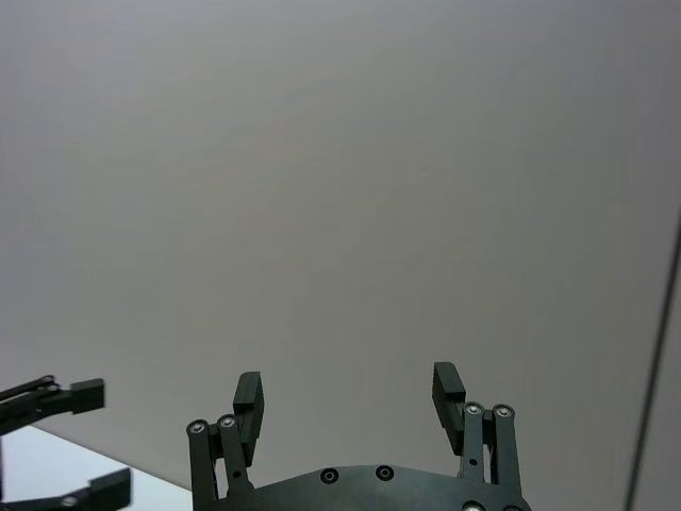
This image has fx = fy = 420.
Does the surface at 472,438 or the surface at 348,119 sit farther from the camera?
The surface at 348,119.

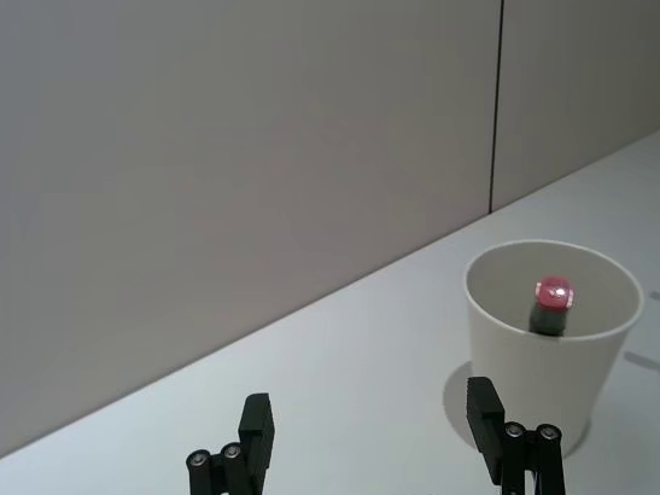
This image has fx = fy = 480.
Does the surface at 321,325 or the surface at 647,461 sit farther from the camera?
The surface at 321,325.

